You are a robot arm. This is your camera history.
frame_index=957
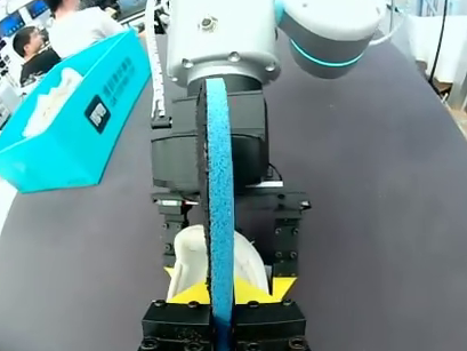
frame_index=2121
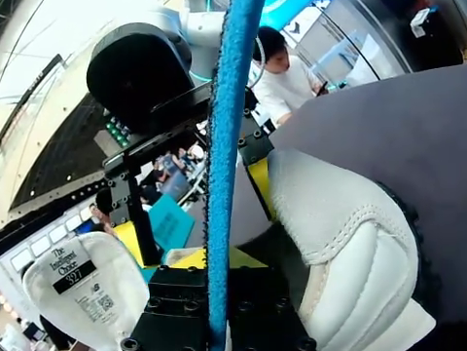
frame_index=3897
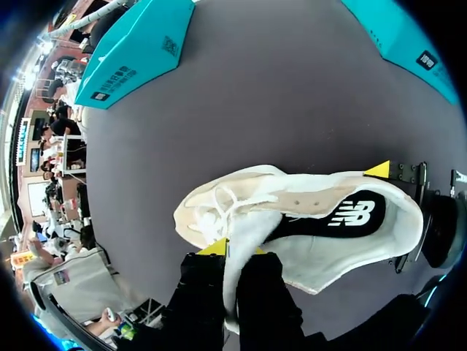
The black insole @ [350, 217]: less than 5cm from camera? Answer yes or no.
No.

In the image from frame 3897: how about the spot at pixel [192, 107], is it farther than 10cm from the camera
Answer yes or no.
Yes.

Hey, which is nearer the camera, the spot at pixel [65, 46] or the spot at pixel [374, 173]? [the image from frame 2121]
The spot at pixel [374, 173].

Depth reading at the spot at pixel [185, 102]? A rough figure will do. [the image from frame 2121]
About 15cm.

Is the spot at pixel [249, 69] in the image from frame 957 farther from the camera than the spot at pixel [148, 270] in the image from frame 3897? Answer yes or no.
No.

